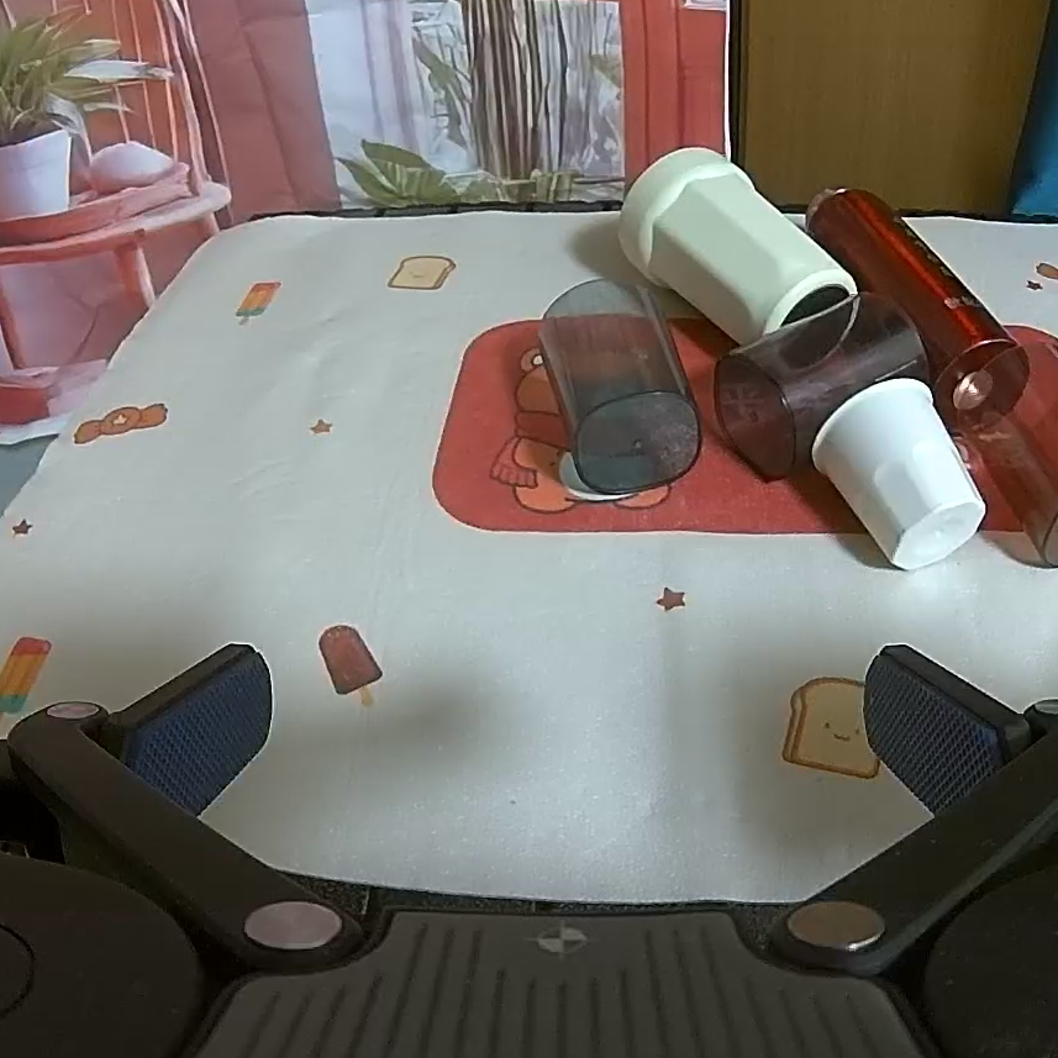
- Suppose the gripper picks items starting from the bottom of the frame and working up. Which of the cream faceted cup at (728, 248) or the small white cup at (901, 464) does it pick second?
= the cream faceted cup
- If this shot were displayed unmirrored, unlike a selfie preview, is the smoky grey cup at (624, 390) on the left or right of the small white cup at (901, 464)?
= left
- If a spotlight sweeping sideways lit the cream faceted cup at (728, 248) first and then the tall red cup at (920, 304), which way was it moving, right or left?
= right
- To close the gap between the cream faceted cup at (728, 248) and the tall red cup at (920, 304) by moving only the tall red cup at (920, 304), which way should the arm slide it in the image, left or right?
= left
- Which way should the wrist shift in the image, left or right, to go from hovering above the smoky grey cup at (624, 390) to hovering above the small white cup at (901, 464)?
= right
